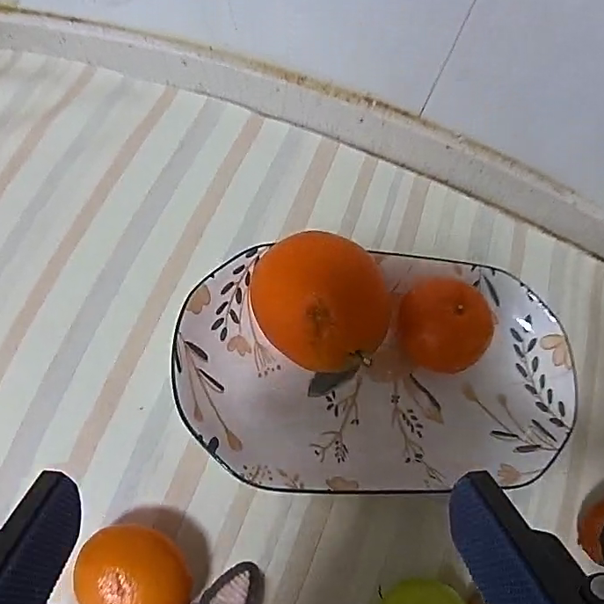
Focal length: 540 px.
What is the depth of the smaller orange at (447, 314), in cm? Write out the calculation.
True size ~ 6.0 cm
Edge pixels: (433, 372), (456, 277)
Size in pixels = sqrt((456 - 433)**2 + (372 - 277)**2) = 98 px
Depth = focal length * true size / size in pixels = 540 * 6.0 / 98 = 33.1 cm
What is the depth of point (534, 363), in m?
0.35
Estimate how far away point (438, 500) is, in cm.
32.2
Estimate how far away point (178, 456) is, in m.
0.32
